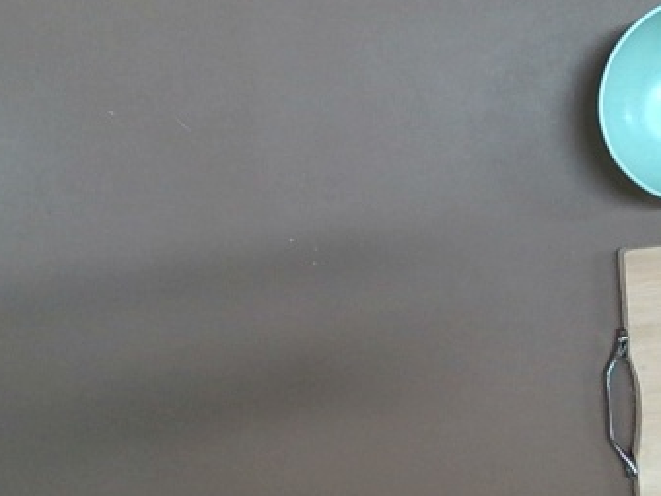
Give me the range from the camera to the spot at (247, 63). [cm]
55.7 centimetres.

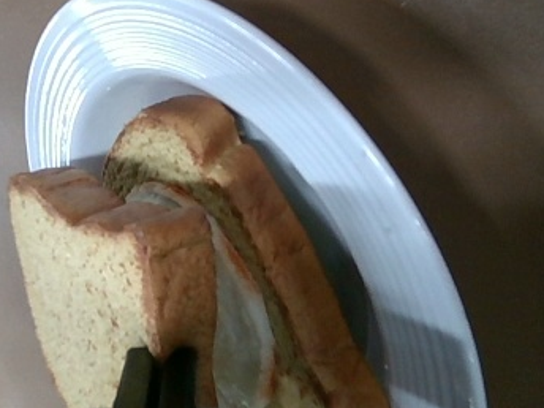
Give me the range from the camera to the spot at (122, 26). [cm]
18.5 centimetres.

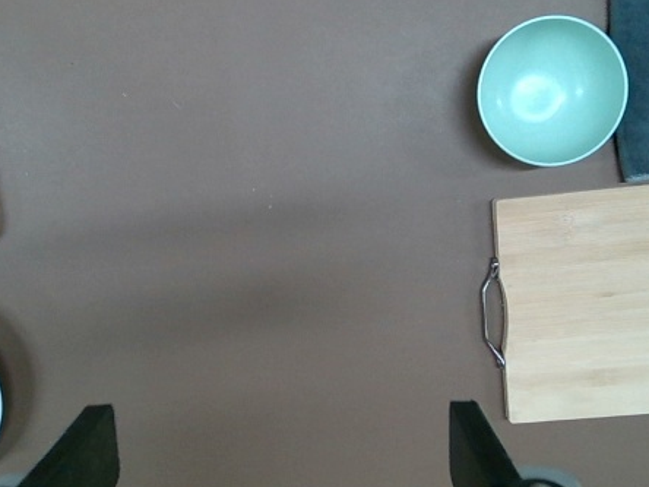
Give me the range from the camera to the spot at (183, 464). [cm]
64.1 centimetres.

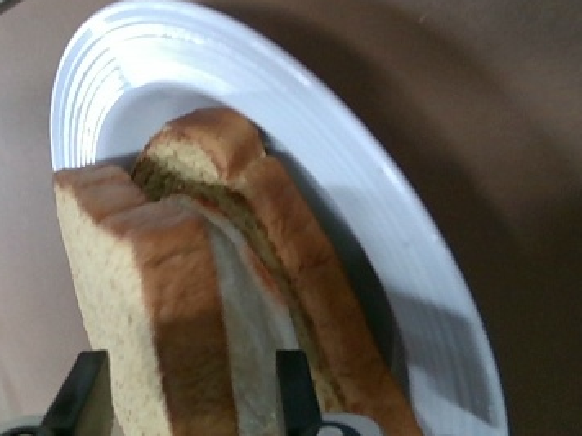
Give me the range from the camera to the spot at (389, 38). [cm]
17.0 centimetres.

